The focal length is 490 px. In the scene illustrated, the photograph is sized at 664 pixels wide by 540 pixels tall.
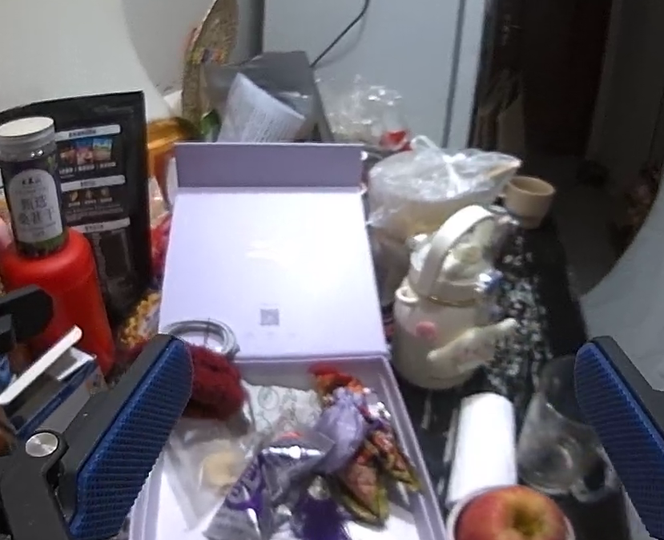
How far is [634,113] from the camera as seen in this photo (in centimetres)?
277.4

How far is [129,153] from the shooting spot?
49.5 centimetres

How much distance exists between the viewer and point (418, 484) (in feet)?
1.209

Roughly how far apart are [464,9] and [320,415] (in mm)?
899

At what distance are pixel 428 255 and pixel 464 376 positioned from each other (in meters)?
0.152

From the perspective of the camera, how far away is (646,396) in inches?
3.34

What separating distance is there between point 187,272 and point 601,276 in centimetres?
218.1

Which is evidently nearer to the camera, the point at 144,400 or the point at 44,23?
the point at 144,400

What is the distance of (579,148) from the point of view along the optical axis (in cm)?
352.7

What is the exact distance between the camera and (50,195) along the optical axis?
1.279ft

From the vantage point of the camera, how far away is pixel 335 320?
49.4 cm

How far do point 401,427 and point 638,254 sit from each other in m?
0.726

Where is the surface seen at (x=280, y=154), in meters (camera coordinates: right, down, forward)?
(-0.061, -0.133, 0.561)

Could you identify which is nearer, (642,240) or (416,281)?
(416,281)

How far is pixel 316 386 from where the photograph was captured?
0.459 metres

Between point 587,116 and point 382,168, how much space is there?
3.572 meters

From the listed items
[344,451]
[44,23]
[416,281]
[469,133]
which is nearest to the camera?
[344,451]

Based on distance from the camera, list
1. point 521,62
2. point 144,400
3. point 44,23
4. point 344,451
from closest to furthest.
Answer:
point 144,400, point 344,451, point 44,23, point 521,62

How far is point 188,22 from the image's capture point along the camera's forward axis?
2.932 feet

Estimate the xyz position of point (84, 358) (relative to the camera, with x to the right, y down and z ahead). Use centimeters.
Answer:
(-23.4, 9.0, 42.3)

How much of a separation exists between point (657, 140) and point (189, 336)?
3026 mm

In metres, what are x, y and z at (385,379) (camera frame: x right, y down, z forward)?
(0.050, 0.106, 0.466)

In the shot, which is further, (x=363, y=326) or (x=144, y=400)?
(x=363, y=326)
